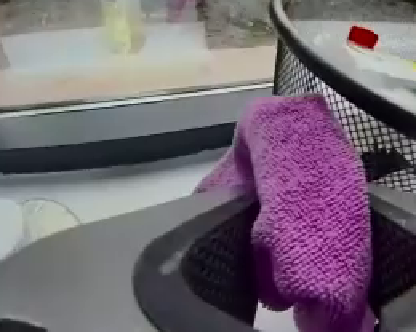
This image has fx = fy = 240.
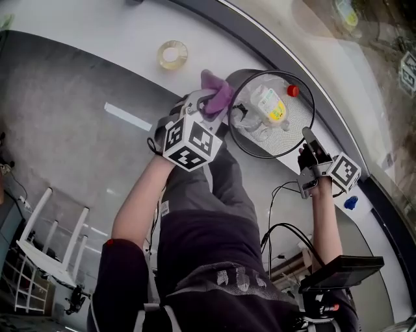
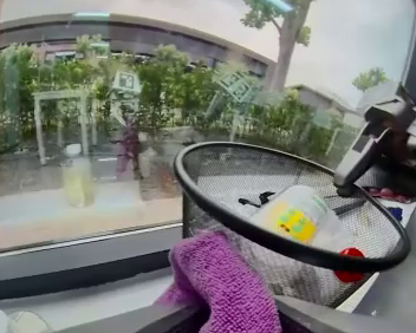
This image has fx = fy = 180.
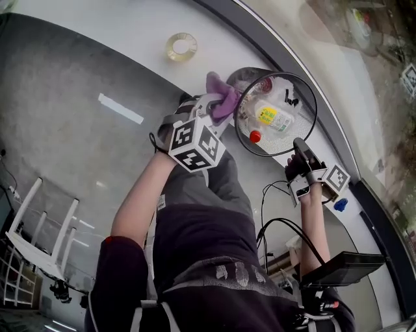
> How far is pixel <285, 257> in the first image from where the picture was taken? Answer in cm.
~8.1 centimetres
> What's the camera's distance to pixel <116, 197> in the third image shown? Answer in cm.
~36.0 centimetres
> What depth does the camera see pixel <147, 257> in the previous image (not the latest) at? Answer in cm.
~28.2 centimetres
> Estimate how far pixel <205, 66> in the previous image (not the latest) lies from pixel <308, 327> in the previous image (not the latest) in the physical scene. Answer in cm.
~41.0 centimetres
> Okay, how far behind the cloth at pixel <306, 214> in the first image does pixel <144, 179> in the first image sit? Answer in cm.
~26.1 centimetres
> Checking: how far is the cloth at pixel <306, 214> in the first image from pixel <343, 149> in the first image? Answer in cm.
~2.7 centimetres
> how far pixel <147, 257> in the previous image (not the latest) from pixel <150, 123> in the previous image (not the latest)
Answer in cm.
~25.1 centimetres
